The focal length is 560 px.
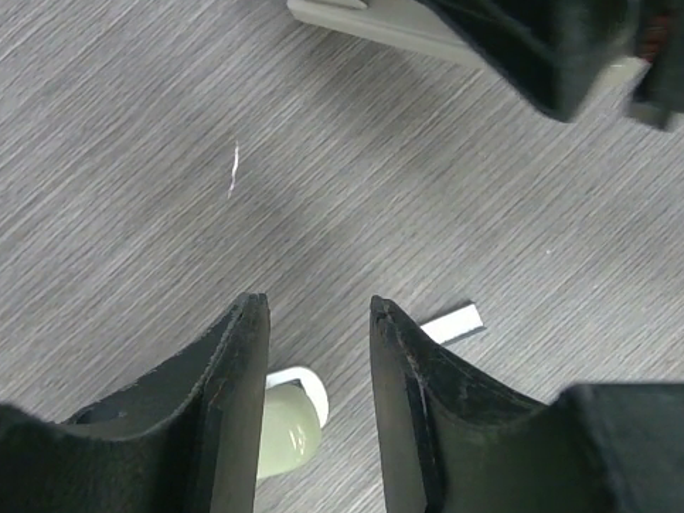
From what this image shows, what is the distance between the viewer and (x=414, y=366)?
9.4 centimetres

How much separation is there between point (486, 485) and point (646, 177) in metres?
0.24

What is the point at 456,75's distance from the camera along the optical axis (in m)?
0.25

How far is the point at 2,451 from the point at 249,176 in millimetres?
225

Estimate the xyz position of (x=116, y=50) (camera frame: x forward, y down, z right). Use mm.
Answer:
(253, -96, -105)

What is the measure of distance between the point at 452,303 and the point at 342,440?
0.255 feet

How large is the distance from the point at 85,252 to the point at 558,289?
214mm

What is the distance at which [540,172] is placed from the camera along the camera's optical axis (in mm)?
251

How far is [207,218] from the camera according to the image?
0.823 feet

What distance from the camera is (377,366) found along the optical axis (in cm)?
12.7

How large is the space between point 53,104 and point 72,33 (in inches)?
1.37

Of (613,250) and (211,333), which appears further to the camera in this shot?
(613,250)

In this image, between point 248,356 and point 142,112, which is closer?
point 248,356

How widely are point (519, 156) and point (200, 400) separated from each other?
0.21 meters

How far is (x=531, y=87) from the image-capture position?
133 millimetres

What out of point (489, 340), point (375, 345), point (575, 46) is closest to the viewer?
point (575, 46)

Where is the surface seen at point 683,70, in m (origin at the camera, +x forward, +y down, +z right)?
(0.093, -0.031, 0.057)

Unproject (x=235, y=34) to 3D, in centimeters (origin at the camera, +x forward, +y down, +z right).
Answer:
(25.3, -10.3, -4.9)

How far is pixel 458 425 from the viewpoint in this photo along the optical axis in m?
0.06

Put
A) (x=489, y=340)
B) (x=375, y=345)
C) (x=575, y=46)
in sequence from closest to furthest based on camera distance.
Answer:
(x=575, y=46), (x=375, y=345), (x=489, y=340)

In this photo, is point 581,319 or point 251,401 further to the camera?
point 581,319

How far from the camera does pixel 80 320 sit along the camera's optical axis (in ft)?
0.82

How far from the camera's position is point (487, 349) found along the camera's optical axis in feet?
0.82
